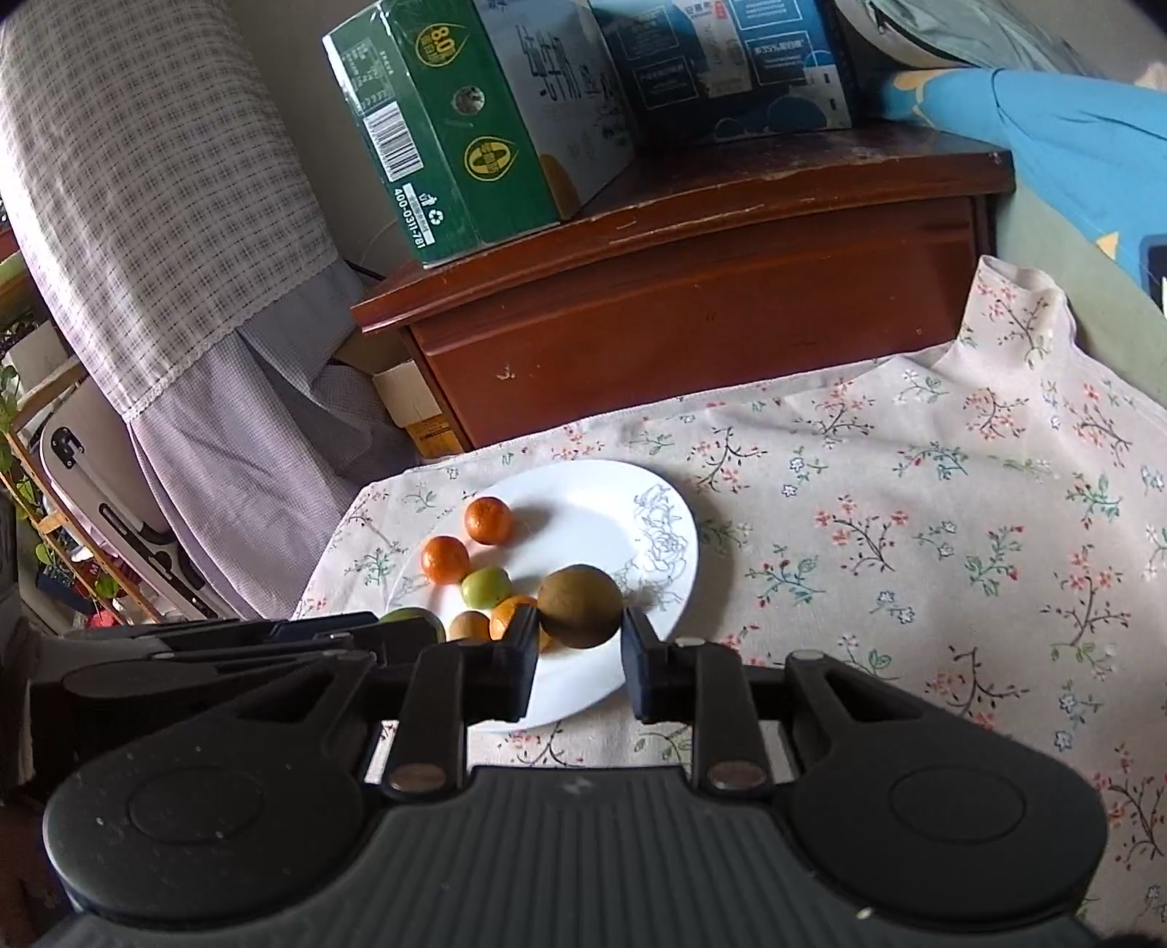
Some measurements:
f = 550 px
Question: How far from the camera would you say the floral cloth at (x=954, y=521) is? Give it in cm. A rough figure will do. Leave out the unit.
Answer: 25

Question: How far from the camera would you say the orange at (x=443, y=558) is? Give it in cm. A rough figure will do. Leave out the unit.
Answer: 35

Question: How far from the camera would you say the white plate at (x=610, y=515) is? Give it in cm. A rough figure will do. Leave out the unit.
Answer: 36

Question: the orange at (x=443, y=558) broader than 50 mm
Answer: no

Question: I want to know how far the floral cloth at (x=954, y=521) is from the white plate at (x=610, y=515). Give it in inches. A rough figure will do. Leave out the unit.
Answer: 9

